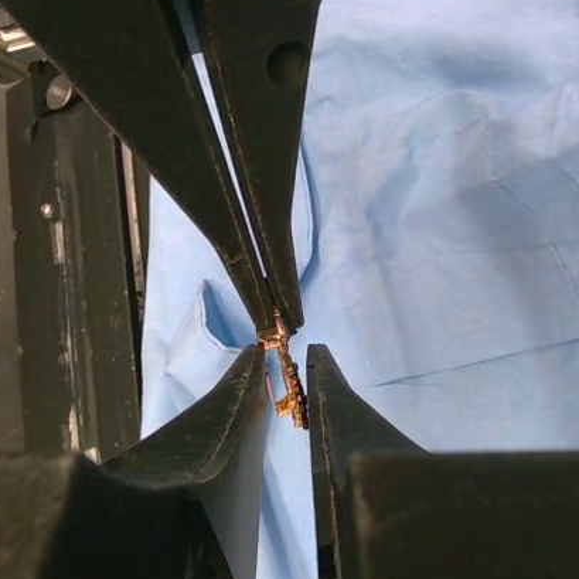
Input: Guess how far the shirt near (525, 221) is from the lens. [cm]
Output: roughly 26.0 centimeters
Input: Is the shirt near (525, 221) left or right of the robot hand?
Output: right
